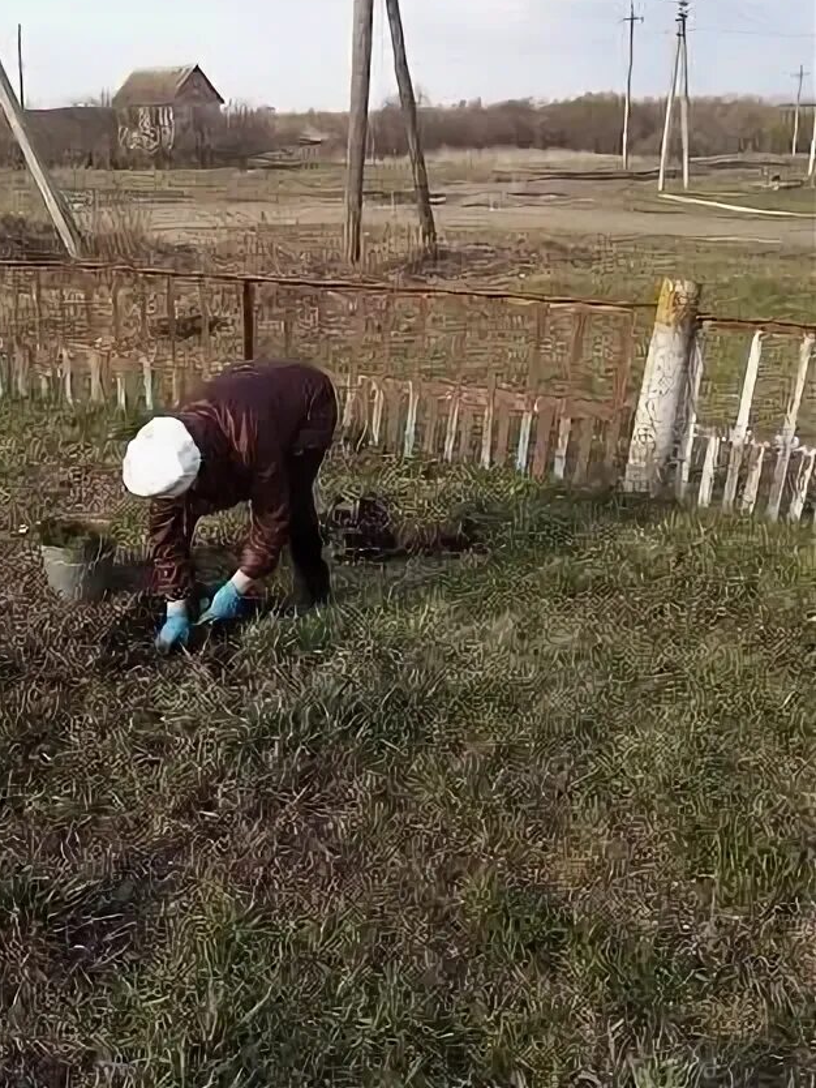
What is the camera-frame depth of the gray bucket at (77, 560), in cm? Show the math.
Opposite edges: (77, 520), (77, 603)
Actual size across the line of sight ≈ 30.8 cm
Apparent size = 603 - 520 = 83 px
Focal length ≈ 1090 px
Depth = focal length × actual size / apparent size = 1090 × 30.8 / 83 = 404.5 cm
